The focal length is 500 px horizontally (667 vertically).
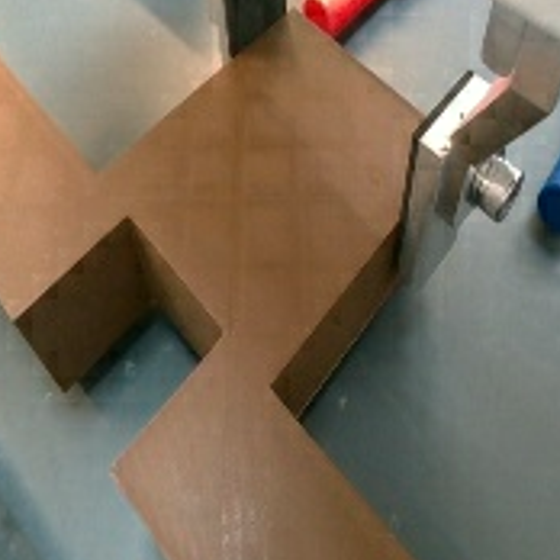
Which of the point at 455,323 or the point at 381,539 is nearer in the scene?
the point at 381,539

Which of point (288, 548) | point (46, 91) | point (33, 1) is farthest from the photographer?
point (33, 1)

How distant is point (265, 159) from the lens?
13.6 centimetres

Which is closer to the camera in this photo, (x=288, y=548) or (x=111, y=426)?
(x=288, y=548)

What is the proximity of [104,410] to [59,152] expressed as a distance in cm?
5.4

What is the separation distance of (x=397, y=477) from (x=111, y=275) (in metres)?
0.09

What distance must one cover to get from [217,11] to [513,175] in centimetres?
9.0

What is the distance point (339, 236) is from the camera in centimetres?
12.5

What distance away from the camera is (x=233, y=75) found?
150mm

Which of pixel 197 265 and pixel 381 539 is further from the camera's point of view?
pixel 197 265

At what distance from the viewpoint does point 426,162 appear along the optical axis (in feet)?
0.36

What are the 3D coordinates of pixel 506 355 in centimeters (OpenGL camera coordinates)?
(6.7, -1.7, -14.4)

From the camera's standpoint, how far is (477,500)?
12.8cm

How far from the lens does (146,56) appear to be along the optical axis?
0.645ft

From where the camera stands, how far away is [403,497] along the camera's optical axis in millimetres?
129

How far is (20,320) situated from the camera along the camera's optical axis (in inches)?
4.65

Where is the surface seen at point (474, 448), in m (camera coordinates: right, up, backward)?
(0.053, -0.034, -0.134)

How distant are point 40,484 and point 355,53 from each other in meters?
0.15

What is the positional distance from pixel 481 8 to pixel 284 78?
110 mm

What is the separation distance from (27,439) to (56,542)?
23mm

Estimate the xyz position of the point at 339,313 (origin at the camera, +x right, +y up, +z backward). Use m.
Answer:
(0.015, -0.006, -0.122)

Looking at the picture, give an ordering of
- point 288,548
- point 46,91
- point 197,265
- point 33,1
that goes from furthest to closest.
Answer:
point 33,1 → point 46,91 → point 197,265 → point 288,548

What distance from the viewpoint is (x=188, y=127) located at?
0.463 feet
